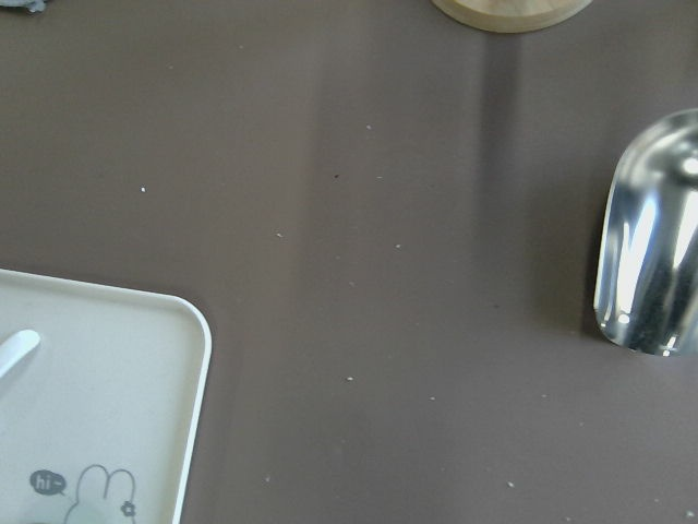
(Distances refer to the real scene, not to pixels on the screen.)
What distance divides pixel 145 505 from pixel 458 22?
15.99 inches

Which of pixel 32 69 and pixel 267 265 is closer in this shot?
pixel 267 265

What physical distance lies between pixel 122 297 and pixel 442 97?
0.897 ft

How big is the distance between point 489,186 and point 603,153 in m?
0.079

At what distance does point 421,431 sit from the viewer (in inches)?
12.75

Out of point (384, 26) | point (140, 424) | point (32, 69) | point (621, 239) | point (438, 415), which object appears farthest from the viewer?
point (32, 69)

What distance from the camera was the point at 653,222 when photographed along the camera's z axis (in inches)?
11.97

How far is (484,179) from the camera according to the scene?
1.145ft

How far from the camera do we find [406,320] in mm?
338

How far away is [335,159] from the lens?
0.367 meters

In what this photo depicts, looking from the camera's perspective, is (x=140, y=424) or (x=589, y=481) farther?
(x=140, y=424)

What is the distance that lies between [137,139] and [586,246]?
0.337 meters

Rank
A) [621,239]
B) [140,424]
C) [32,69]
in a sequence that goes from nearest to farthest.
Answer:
[621,239], [140,424], [32,69]

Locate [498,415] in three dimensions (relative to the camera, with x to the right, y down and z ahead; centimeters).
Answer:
(9.4, 9.8, 31.9)

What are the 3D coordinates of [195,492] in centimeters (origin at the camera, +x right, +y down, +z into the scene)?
(-10.3, 15.5, 33.6)

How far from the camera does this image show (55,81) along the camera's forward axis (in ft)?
1.360

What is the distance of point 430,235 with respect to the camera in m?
0.347

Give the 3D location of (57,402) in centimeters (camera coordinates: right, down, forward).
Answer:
(-20.9, 10.1, 36.0)

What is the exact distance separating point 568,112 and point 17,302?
1.392 feet

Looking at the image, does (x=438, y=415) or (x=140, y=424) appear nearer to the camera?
(x=438, y=415)

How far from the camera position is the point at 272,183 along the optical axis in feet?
1.215

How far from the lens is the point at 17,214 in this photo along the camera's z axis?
39.5cm

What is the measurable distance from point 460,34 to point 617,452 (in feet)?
0.992
